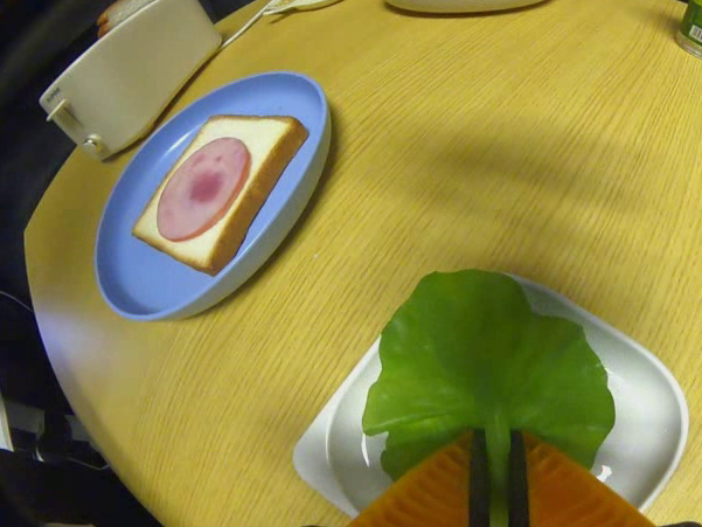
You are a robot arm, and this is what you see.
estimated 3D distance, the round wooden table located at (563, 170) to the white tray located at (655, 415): 15.4 centimetres.
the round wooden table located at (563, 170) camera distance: 18.1 centimetres.
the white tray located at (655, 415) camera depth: 10.9 centimetres.
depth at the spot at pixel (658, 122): 17.1 centimetres.
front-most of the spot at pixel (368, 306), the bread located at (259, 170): The spot at pixel (368, 306).
